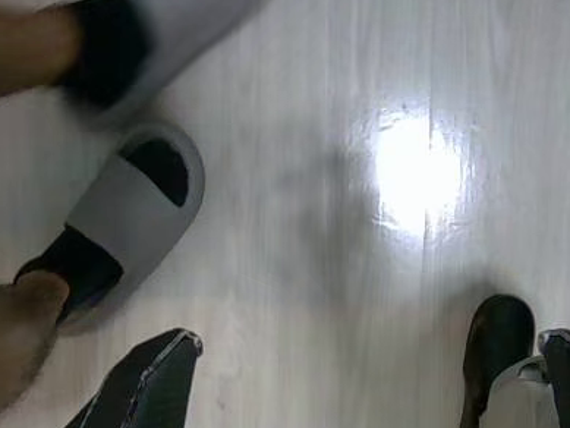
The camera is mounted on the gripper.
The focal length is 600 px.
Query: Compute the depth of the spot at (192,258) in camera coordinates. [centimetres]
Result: About 62.0 centimetres.
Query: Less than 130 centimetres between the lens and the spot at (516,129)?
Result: Yes.
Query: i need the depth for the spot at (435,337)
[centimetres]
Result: About 60.3 centimetres.
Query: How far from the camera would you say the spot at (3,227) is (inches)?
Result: About 24.7 inches.
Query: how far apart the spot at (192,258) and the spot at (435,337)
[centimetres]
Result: About 26.3 centimetres.
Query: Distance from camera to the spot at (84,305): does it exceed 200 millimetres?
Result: Yes.
